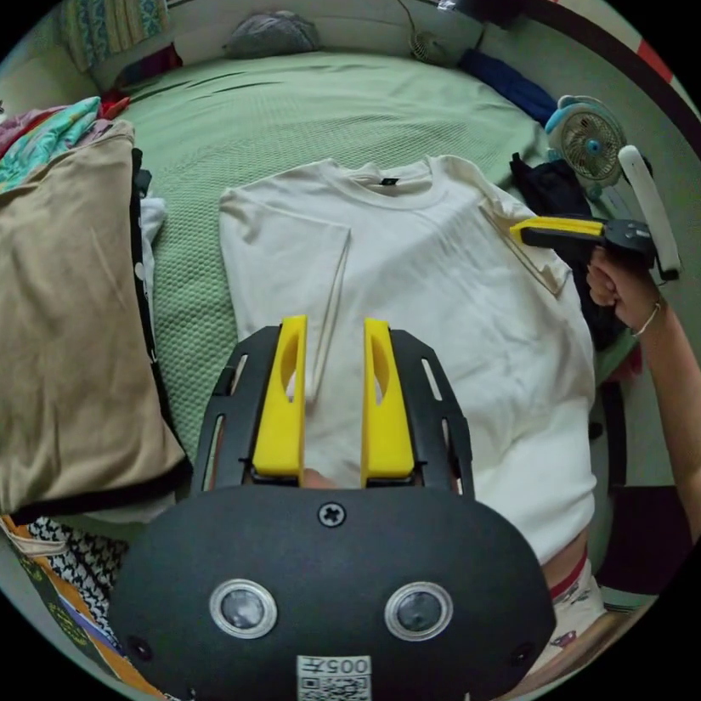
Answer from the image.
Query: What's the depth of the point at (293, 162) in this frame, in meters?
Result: 0.260 m
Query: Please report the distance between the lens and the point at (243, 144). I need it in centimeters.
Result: 26.2 cm
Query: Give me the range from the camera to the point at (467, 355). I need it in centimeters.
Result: 24.0 cm
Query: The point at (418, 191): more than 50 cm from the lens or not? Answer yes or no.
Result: no
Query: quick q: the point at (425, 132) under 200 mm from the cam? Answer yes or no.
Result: no
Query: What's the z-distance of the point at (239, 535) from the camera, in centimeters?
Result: 4.3 cm
